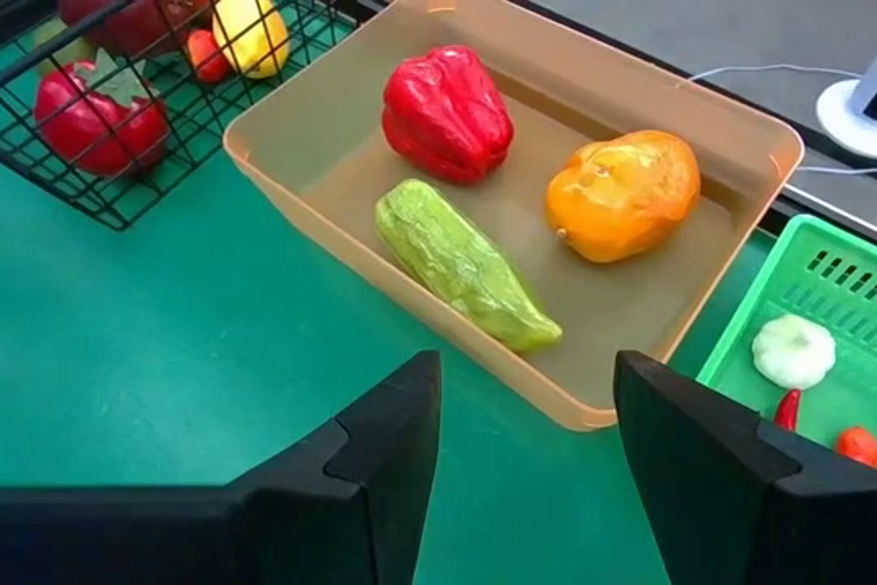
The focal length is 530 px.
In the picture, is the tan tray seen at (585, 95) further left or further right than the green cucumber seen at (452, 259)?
Right
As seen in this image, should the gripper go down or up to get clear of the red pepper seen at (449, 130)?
Down
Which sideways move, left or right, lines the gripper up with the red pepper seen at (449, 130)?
Left
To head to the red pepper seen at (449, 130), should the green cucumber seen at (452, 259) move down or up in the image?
Up
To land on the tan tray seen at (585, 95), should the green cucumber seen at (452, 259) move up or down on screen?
Up
